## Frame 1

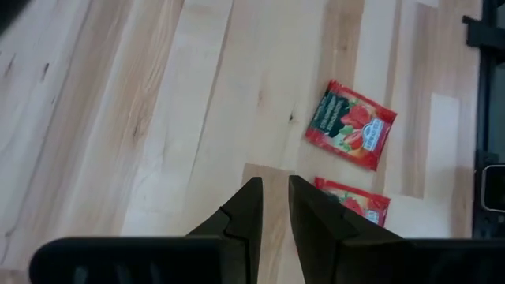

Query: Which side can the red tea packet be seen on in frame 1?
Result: Right.
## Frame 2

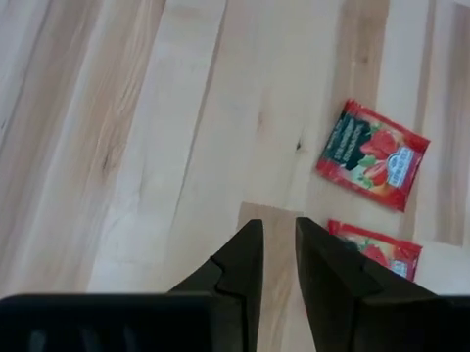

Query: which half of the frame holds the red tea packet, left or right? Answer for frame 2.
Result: Right.
